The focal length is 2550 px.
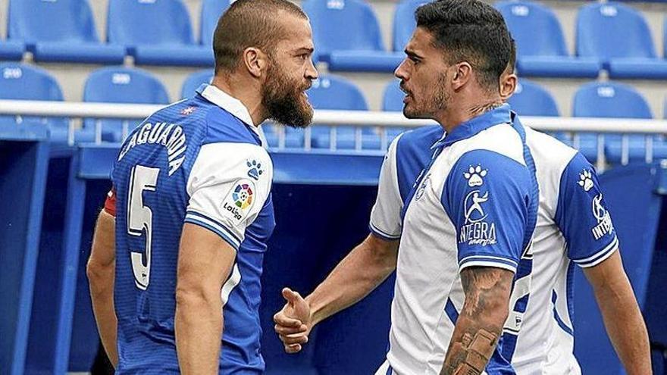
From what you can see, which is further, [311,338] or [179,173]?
[311,338]

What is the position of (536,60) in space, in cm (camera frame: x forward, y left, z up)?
(1808, -143, 90)

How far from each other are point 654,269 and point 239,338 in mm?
7403

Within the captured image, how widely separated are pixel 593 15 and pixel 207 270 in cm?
1347

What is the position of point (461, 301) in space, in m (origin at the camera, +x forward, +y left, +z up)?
(6.46, -0.32, -0.29)

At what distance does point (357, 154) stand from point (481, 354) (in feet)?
16.1

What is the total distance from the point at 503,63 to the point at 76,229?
13.3 ft

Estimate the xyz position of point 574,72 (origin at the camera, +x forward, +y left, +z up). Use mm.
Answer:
(18406, -1734, 830)

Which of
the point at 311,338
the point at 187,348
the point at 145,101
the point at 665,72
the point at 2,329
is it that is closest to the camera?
the point at 187,348

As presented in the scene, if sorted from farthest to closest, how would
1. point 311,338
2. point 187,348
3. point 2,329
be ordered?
point 311,338
point 2,329
point 187,348

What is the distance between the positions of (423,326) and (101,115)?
13.7 ft

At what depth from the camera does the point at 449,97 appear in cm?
676

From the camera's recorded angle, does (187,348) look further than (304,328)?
No

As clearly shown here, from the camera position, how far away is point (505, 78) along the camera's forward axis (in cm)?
678

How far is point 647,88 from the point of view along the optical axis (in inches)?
758

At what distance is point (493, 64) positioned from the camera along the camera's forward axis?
6668 millimetres

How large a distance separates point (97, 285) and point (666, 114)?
11984 millimetres

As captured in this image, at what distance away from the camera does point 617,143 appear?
15.2m

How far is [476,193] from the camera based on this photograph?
607 cm

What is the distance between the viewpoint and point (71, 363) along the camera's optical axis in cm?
1218

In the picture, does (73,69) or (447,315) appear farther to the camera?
(73,69)

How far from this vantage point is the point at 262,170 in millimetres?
6055

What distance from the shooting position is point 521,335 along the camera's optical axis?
21.9 feet
